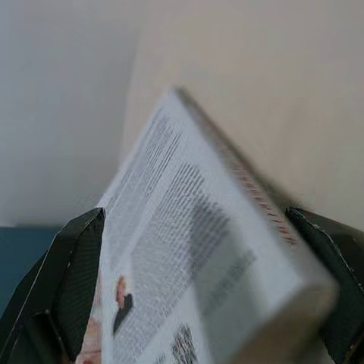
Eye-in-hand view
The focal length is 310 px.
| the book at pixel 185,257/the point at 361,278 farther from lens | The book at pixel 185,257. |
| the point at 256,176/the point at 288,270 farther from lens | The point at 256,176. |
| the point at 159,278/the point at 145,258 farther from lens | The point at 145,258. |
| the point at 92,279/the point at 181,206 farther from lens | The point at 181,206. |
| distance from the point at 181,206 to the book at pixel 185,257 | 2.4 cm. |
